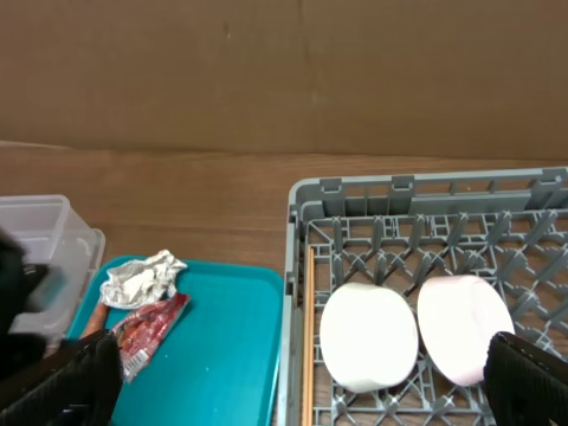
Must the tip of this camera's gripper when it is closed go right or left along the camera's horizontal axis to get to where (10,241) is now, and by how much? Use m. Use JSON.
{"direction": "left", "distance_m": 0.174}

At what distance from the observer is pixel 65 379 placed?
0.076m

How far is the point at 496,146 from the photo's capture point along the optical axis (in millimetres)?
593

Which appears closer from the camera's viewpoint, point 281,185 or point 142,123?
point 281,185

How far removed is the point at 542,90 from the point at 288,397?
0.502 metres

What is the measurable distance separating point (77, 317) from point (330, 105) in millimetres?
486

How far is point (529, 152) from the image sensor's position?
1.934 feet

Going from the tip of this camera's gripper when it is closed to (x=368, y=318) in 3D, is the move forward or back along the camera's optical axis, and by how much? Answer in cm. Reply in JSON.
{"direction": "forward", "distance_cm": 30.5}

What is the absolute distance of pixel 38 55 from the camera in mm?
612

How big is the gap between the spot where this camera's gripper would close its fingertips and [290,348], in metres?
0.335

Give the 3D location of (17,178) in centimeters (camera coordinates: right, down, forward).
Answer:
(-52.3, -6.9, 77.2)

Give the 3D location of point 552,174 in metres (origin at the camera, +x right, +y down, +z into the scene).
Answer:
(0.347, -0.050, 0.476)

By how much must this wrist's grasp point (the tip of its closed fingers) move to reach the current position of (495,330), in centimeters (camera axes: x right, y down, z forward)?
(21.4, 8.7, 28.9)

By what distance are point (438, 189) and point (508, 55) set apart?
7.40 inches

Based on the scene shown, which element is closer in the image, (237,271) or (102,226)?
(237,271)

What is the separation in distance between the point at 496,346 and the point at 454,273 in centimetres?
45.6

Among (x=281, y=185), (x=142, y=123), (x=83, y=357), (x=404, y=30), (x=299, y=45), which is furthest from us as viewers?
(x=142, y=123)

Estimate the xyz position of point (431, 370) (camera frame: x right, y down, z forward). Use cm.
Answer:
(17.5, 18.8, 44.6)

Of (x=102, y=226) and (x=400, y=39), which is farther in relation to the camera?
(x=102, y=226)

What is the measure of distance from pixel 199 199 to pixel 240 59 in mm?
245

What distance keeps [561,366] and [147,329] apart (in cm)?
53.0

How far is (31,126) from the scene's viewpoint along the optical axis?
0.772 meters

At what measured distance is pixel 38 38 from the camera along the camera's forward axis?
1.908ft

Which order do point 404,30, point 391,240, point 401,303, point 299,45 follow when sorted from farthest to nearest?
point 391,240, point 299,45, point 404,30, point 401,303

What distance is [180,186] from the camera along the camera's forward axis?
2.269ft

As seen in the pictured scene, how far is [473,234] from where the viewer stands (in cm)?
53.4

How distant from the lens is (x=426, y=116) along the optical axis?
1.875 ft
